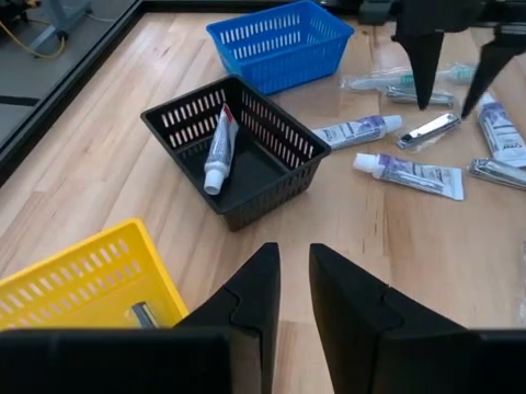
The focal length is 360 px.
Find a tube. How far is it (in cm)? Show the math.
Pixel: (436, 180)
Endpoints: (356, 157), (462, 185)
Span in pixels = √((462 − 356)² + (185 − 157)²) = 110 px
Actual span ≈ 10.1 cm
Distance from the camera = focal length × actual span ÷ span in pixels = 360 × 10.1 ÷ 110 = 33.1 cm
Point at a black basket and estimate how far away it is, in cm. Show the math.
Pixel: (279, 151)
Endpoints: (189, 178), (280, 107)
Span in pixels = √((280 − 189)² + (178 − 107)²) = 115 px
Actual span ≈ 11.4 cm
Distance from the camera = focal length × actual span ÷ span in pixels = 360 × 11.4 ÷ 115 = 35.7 cm
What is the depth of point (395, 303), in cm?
6.7
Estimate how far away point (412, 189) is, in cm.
33.3
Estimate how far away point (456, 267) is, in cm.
27.9
